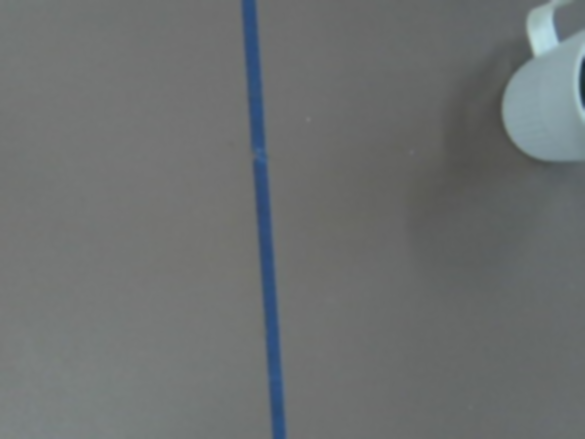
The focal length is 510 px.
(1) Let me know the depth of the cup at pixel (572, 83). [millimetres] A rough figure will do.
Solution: 289 millimeters.
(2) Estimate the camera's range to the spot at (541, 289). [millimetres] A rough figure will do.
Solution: 379 millimeters.
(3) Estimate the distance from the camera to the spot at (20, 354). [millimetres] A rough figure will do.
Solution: 368 millimeters.
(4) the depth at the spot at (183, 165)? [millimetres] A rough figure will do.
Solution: 365 millimeters.
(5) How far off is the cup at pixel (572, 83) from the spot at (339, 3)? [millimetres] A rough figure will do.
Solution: 164 millimeters.
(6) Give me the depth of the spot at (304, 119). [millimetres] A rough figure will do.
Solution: 366 millimeters.
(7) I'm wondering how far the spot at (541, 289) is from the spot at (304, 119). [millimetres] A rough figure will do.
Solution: 216 millimeters.
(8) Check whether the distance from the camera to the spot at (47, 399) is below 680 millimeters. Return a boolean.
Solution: True
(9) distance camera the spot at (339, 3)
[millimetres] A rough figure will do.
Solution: 362 millimeters.
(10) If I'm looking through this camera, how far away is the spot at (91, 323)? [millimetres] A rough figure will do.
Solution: 369 millimeters.
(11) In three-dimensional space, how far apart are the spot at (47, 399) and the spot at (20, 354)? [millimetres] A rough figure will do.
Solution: 39 millimeters.
